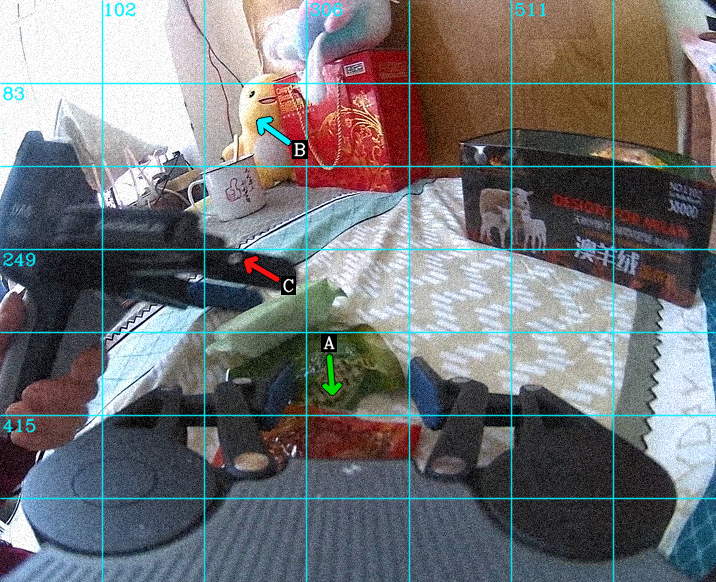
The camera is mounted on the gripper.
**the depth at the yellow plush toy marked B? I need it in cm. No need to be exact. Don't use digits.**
Fifty-one centimetres

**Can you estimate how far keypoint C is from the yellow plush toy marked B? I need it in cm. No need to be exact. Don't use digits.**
Forty-six centimetres

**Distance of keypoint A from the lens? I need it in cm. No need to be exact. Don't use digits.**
Fifteen centimetres

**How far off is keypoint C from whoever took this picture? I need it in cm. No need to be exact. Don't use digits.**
Sixteen centimetres

